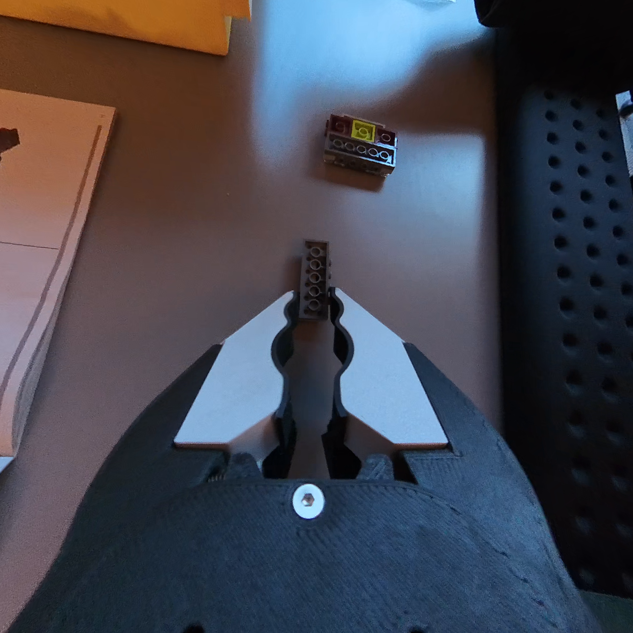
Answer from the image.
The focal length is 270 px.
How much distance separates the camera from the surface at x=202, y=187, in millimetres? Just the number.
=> 163
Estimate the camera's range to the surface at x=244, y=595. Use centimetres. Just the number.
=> 4.0
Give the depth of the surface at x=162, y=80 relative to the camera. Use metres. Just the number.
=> 0.177
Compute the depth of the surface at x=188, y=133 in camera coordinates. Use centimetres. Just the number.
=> 17.1
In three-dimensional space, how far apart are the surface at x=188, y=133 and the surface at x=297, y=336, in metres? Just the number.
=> 0.148
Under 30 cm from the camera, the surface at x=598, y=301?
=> yep
